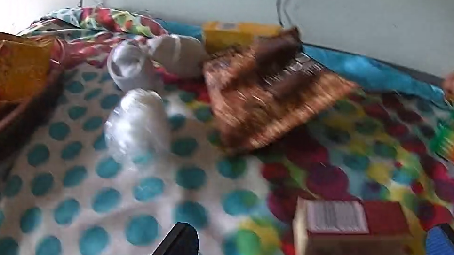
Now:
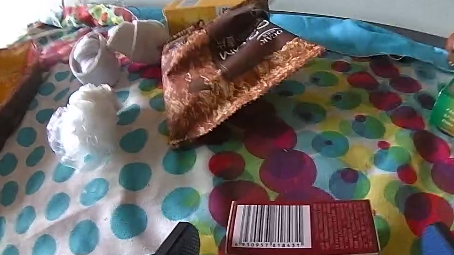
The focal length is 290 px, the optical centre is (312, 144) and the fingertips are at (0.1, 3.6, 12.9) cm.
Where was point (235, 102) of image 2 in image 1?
[283, 121]
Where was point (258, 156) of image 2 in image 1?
[301, 168]
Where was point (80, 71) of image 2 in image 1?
[120, 75]
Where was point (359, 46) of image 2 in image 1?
[370, 81]
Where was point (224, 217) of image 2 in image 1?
[284, 213]
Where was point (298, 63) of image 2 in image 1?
[337, 94]
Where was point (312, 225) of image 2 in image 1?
[366, 216]
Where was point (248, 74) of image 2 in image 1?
[293, 99]
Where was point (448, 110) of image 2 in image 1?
[445, 139]
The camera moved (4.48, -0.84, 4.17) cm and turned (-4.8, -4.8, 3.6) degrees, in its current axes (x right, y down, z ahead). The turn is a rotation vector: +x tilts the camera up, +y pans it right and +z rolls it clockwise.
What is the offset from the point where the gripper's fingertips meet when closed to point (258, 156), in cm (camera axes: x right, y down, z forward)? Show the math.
In image 1: (301, 168)
Lens distortion: small
Corrected for the turn = (301, 168) rotated by (4.8, 4.8, -3.6) degrees = (326, 144)
Parallax in x = 326 - 258 = 68 px
Pixels from centre = 326 - 312 = 14 px
Depth = (focal length * move right - pixels from centre * move ahead) / parallax = (290 * 4.48 - 14 * 4.17) / 68 = (1299.2 - 58.38) / 68 = 1240.82 / 68 = 18.2 cm
Right of the camera = (x - centre x) * depth / focal length = (258 - 312) * 18.2 / 290 = -3.4 cm
Down from the camera = (y - centre y) * depth / focal length = (156 - 144) * 18.2 / 290 = 0.8 cm
Offset = (right, down, depth) - fingertips = (-3.4, 0.8, 18.2) - (0.1, 3.6, 12.9) = (-3.5, -2.8, 5.3) cm
Between the fingers? no
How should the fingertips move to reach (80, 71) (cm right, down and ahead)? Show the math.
In image 1: (120, 75)
Lens distortion: too large to triangulate
Depth ≈ 20.4 cm
Right of the camera ≈ -22.0 cm
Down from the camera ≈ -7.0 cm
Offset = (right, down, depth) - fingertips = (-22.0, -7.0, 20.4) - (0.1, 3.6, 12.9) = (-22.1, -10.6, 7.5) cm
Between the fingers? no
